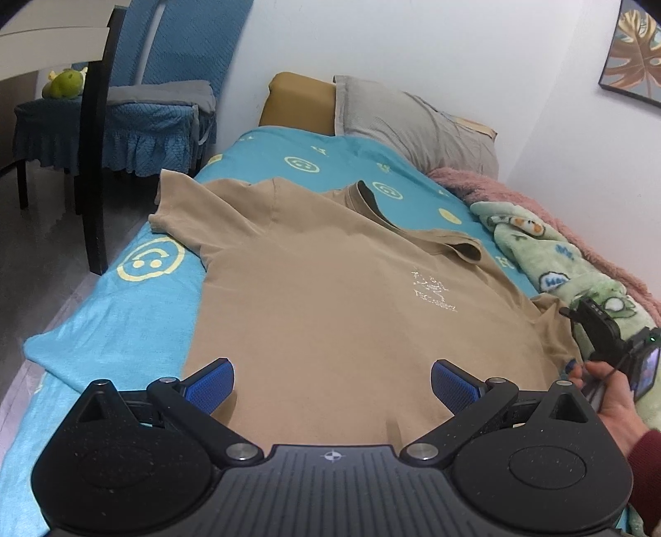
The camera is separated from point (571, 240) by 669 mm.
distance from point (187, 367) to point (406, 387) is roughly 165 mm
Of point (289, 165) and point (187, 367), the lower depth value goes to point (187, 367).
Point (112, 274) lies at a distance from point (571, 240) of about 988 mm.
From where the picture was taken, point (277, 185) is about 374 mm away.
Point (133, 235) appears at a camera distance of 848 mm.
